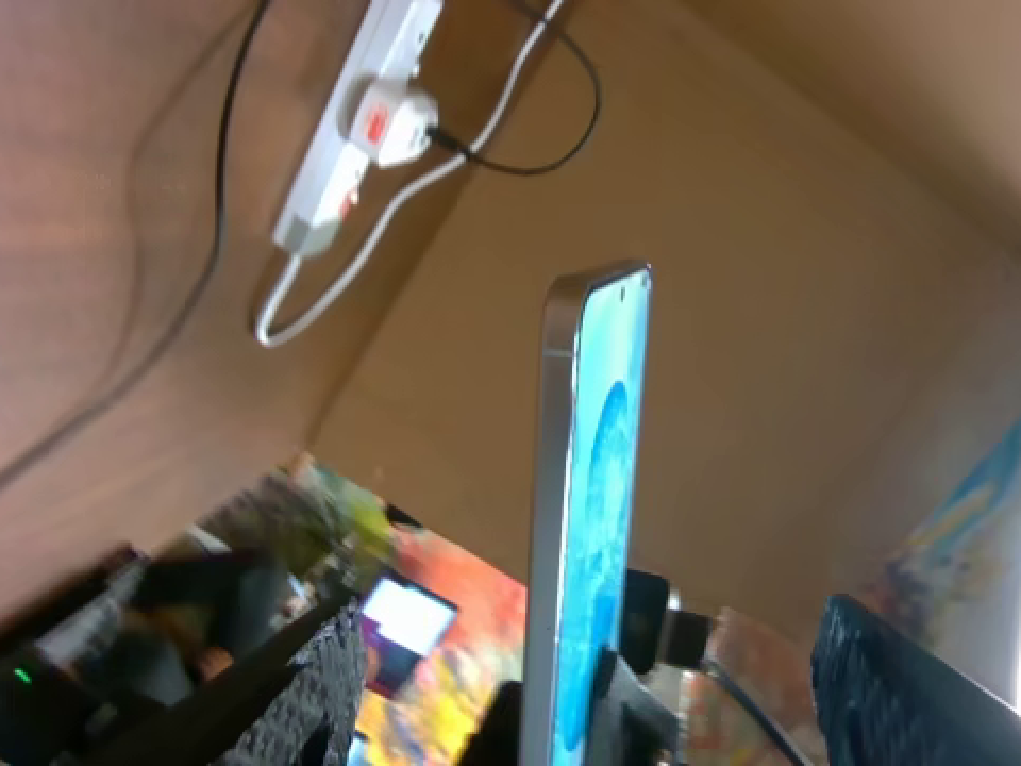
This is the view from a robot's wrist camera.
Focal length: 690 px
the white plug at <396, 109> physical width (cm): 5
